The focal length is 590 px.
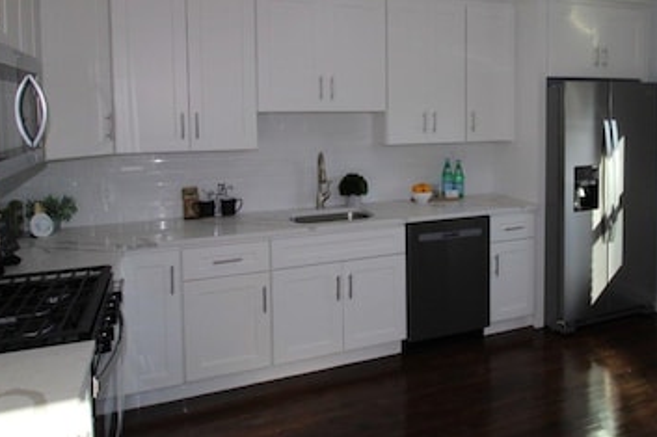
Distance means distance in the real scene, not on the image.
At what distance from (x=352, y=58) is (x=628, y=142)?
2031 mm

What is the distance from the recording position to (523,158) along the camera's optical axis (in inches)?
161

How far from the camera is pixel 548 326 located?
409 cm

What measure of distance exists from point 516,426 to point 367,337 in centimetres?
111

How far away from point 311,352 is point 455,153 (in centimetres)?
183

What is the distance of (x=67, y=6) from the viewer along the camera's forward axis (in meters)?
3.14

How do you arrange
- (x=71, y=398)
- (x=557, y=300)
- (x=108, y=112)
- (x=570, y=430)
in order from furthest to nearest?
(x=557, y=300) > (x=108, y=112) > (x=570, y=430) > (x=71, y=398)

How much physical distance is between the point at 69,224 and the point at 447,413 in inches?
93.6

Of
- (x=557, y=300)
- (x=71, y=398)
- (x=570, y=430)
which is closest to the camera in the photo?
(x=71, y=398)

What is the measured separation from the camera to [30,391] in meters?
1.57

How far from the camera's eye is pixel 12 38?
253 centimetres

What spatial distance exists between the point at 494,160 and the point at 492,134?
1.21 feet

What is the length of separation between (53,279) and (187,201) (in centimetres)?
140

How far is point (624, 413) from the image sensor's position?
293 cm

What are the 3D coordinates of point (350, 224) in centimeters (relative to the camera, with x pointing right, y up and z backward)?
(15, -3, -359)

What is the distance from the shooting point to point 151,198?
3.84 meters

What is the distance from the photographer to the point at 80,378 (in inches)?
64.6

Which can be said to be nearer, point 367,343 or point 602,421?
point 602,421

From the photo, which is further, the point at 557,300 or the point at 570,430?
the point at 557,300

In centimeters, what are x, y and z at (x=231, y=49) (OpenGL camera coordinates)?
(-56, 101, -356)

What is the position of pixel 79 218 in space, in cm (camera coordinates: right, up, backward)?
(-141, 2, -371)

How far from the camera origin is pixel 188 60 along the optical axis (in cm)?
348

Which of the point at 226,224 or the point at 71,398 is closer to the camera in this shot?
the point at 71,398
